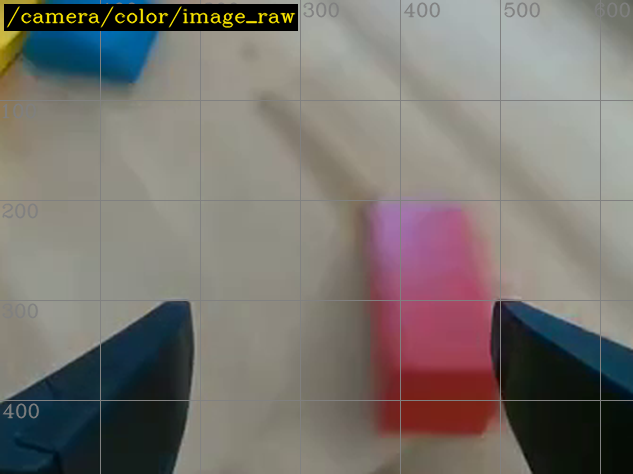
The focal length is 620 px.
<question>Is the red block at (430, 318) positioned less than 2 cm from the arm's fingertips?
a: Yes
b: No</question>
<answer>b: No</answer>
